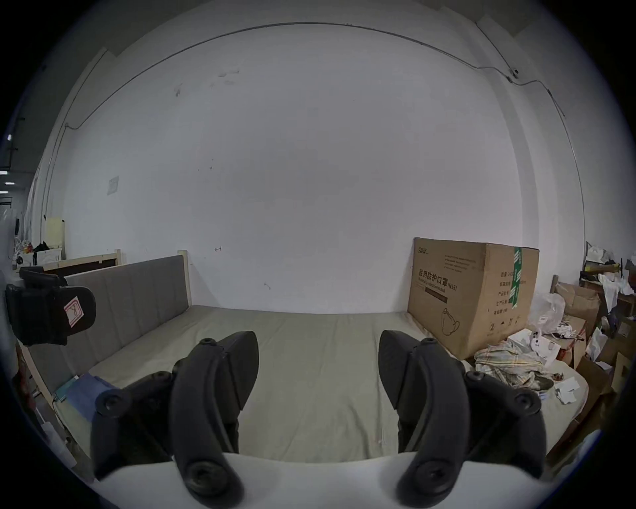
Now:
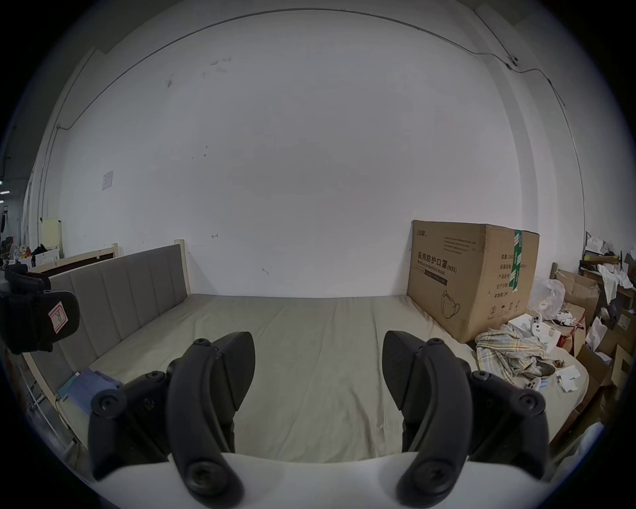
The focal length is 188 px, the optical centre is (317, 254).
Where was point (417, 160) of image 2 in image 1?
[420, 178]
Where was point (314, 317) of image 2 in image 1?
[315, 333]
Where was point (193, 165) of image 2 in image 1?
[199, 177]
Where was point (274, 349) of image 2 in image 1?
[274, 364]
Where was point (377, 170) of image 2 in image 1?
[380, 188]
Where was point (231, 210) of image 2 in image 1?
[235, 224]
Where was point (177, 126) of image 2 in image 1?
[184, 136]
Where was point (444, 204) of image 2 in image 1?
[446, 221]
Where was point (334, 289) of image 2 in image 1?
[335, 305]
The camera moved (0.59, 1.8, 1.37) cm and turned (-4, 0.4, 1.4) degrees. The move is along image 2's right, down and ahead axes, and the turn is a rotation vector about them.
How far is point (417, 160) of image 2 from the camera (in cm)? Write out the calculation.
In image 1: (420, 178)
Lens distortion: too large to triangulate
Estimated depth ≈ 101.6 cm
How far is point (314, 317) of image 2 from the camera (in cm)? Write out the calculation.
In image 1: (315, 333)
Lens distortion: small
With the camera's turn undone = (315, 333) rotated by (4, -0.4, -1.4) degrees = (315, 318)
Shift in x = 315 - 314 = 1 px, too small to triangulate
Estimated depth ≈ 87.9 cm
